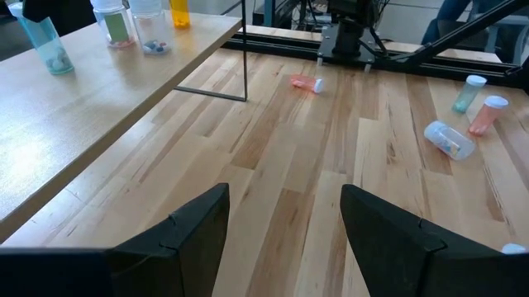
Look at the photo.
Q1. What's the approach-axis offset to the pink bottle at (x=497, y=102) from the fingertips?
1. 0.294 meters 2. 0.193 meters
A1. 1

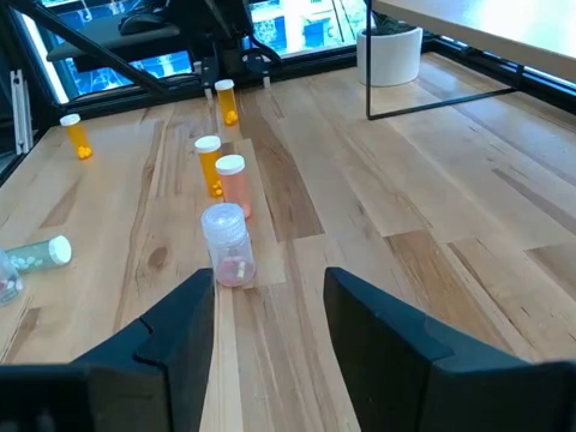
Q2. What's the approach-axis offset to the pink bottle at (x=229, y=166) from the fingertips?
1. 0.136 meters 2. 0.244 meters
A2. 2

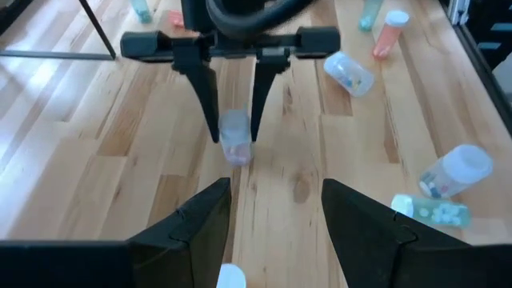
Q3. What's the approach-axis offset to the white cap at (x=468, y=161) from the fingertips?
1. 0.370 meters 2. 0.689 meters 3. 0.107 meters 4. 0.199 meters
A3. 3

